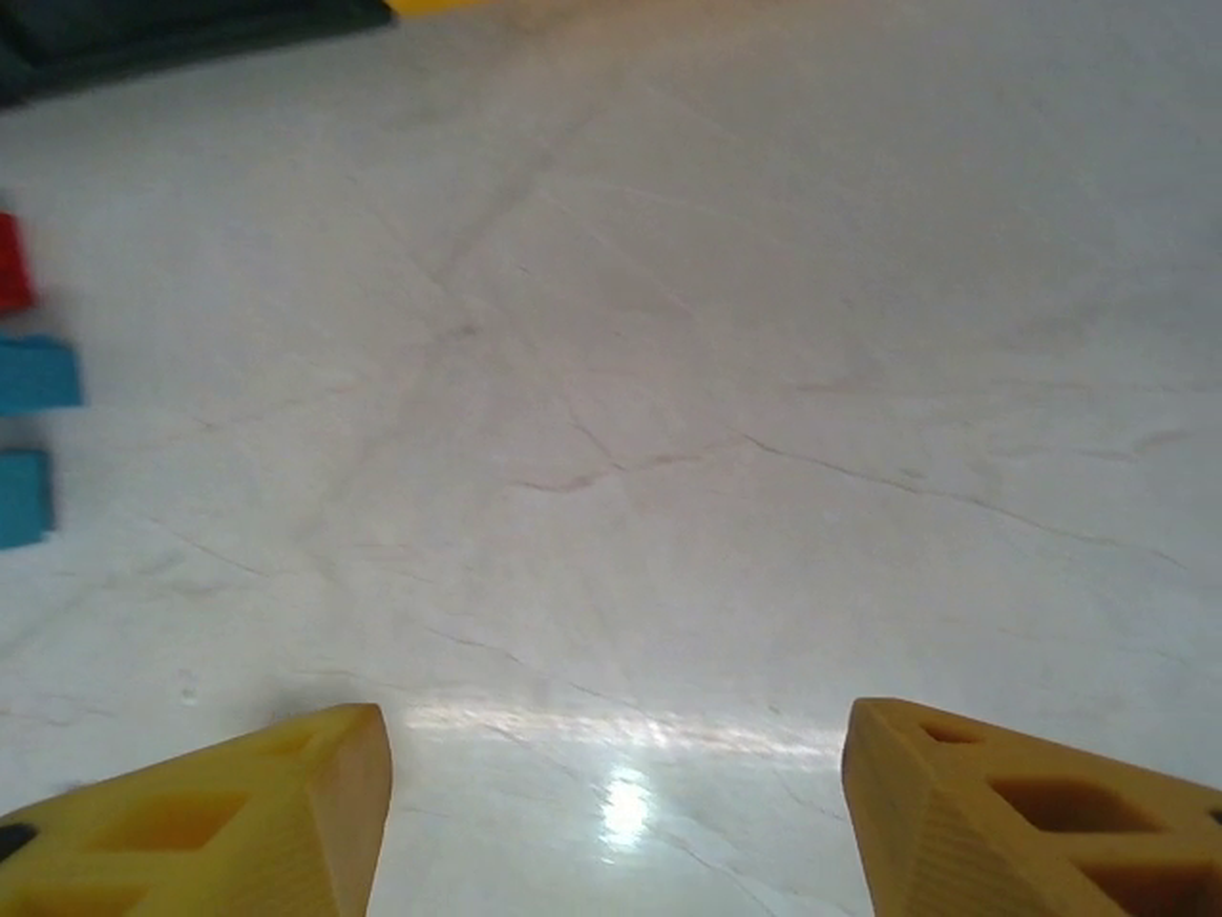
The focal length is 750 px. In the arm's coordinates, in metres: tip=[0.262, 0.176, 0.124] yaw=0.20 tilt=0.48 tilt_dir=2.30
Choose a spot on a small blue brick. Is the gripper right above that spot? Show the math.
Small blue brick: pixel (41, 377)
Where the gripper would land: (717, 570)
Offset right in the picture ~ -0.216 m
Offset up in the picture ~ 0.056 m
Picture right, in the arm's axes = (cos(yaw), sin(yaw)) = (cos(0.20), sin(0.20)) = (0.980, 0.199)
Picture up, in the arm's axes = (-sin(yaw), cos(yaw)) = (-0.199, 0.980)
Move = offset right * picture right + offset up * picture up = -0.216 * (0.980, 0.199) + 0.056 * (-0.199, 0.980) = (-0.223, 0.012) m
New position = tip + move = (0.262, 0.176) + (-0.223, 0.012) = (0.039, 0.188) m
Length of the move = sqrt((-0.223)**2 + 0.012**2) = 0.223 m
Lined up (within 0.02 m)? 0.223 >= 0.02, so no
